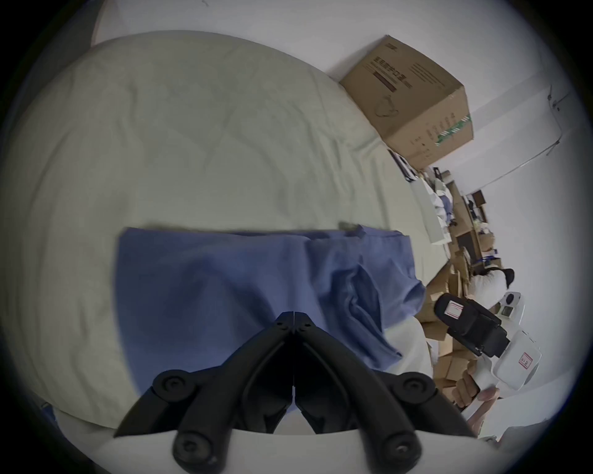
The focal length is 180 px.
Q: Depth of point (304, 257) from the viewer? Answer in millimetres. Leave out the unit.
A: 178
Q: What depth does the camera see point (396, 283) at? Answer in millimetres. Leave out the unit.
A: 234
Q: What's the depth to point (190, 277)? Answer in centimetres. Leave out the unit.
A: 12
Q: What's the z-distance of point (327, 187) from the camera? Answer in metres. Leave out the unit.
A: 0.26
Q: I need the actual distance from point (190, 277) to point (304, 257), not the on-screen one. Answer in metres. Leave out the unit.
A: 0.11
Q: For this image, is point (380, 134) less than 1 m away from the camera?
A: yes
